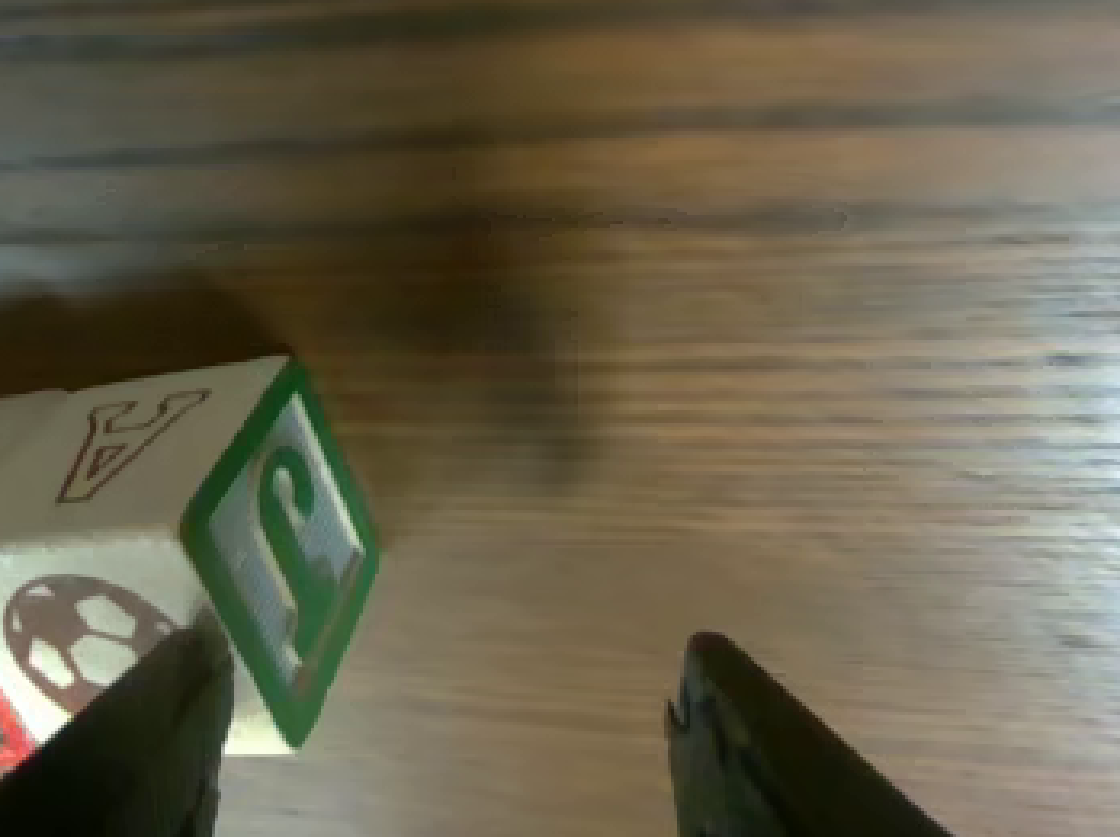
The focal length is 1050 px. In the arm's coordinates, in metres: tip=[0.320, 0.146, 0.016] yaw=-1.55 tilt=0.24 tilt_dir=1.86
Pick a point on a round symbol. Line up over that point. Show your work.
Round symbol: at (85, 626)
Going straight down, the gripper lands at: (496, 502)
Gap right in the picture ≈ -0.034 m
Gap up in the picture ≈ 0.003 m
Picture right, in the arm's axes = (cos(yaw), sin(yaw)) = (cos(-1.55), sin(-1.55)) = (0.021, -1.000)
Picture up, in the arm's axes = (-sin(yaw), cos(yaw)) = (1.000, 0.021)
Move = gap right · picture right + gap up · picture up = -0.034 · (0.021, -1.000) + 0.003 · (1.000, 0.021) = (0.002, 0.034) m
Target = tip + move = (0.320, 0.146) + (0.002, 0.034) = (0.322, 0.180) m
Length of the move = √(0.002² + 0.034²) = 0.034 m
Lined up to begin with (within 0.02 m)? 0.034 ≥ 0.02, so no
